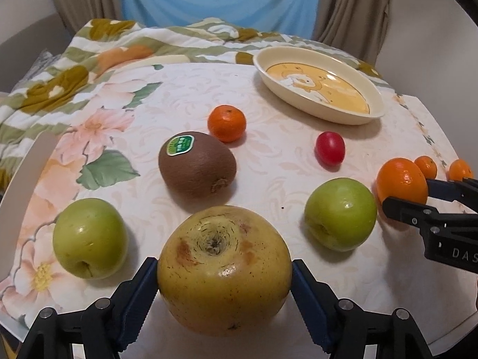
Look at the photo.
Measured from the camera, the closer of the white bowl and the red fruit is the red fruit.
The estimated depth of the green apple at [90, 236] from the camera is 0.105 m.
